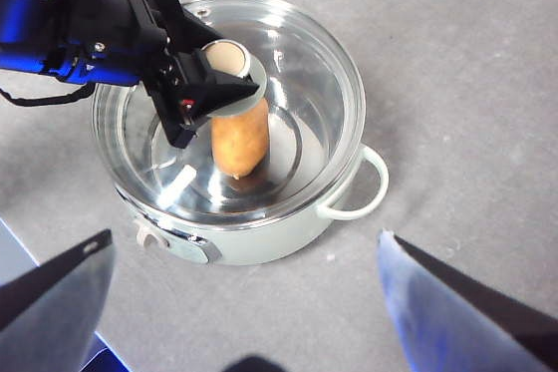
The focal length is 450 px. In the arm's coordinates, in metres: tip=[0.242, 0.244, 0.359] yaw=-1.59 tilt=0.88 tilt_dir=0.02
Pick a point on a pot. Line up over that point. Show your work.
Pot: pixel (249, 239)
Spot straight below the gripper: (258, 355)
Gap right in the picture ≈ -0.005 m
Gap up in the picture ≈ 0.078 m
Picture right, in the arm's axes = (cos(yaw), sin(yaw)) = (cos(-1.59), sin(-1.59)) = (-0.019, -1.000)
Picture up, in the arm's axes = (-sin(yaw), cos(yaw)) = (1.000, -0.019)
Move = gap right × picture right + gap up × picture up = -0.005 × (-0.019, -1.000) + 0.078 × (1.000, -0.019) = (0.078, 0.004) m
Goal = tip + move = (0.242, 0.244) + (0.078, 0.004) = (0.320, 0.248) m
Length of the move = √(0.078² + 0.004²) = 0.078 m
Lined up to begin with (within 0.02 m)? 0.078 ≥ 0.02, so no
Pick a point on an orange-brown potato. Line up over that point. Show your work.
Orange-brown potato: pixel (241, 144)
Spot straight below the gripper: (258, 355)
Gap right in the picture ≈ -0.013 m
Gap up in the picture ≈ 0.173 m
Picture right, in the arm's axes = (cos(yaw), sin(yaw)) = (cos(-1.59), sin(-1.59)) = (-0.019, -1.000)
Picture up, in the arm's axes = (-sin(yaw), cos(yaw)) = (1.000, -0.019)
Move = gap right × picture right + gap up × picture up = -0.013 × (-0.019, -1.000) + 0.173 × (1.000, -0.019) = (0.173, 0.010) m
Goal = tip + move = (0.242, 0.244) + (0.173, 0.010) = (0.415, 0.254) m
Length of the move = √(0.173² + 0.010²) = 0.173 m
Lined up to begin with (within 0.02 m)? 0.173 ≥ 0.02, so no
